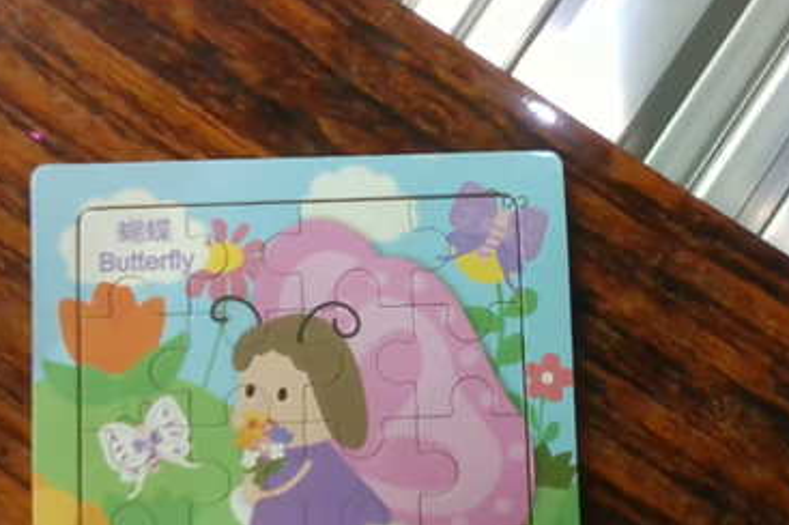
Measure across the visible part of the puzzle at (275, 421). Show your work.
True size ≈ 14.8 cm
Endpoints: (34, 429), (573, 412)
Apparent size = √((573 - 34)² + (429 - 412)²) = 539 px
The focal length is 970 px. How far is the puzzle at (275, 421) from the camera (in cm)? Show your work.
Distance = focal length × true size / apparent size = 970 × 14.8 / 539 = 26.6 cm
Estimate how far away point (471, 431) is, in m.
0.268
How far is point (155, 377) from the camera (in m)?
0.267
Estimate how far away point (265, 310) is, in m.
0.269
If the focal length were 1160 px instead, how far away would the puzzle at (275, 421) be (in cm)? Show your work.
Distance = focal length × true size / apparent size = 1160 × 14.8 / 539 = 31.9 cm
